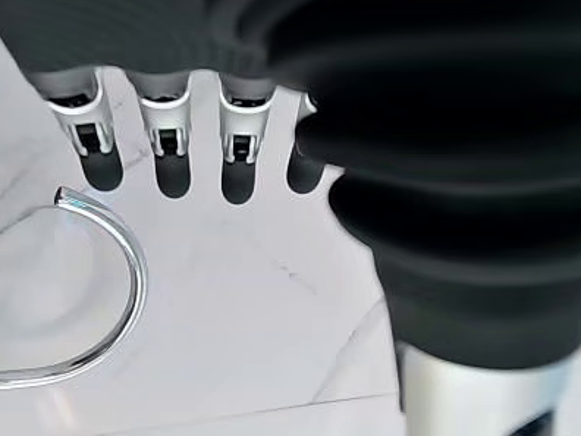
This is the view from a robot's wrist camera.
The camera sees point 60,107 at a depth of 4.5 inches.
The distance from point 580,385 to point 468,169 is 56.4 inches.
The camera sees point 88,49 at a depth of 3.0 inches.
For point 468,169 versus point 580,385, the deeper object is point 580,385.
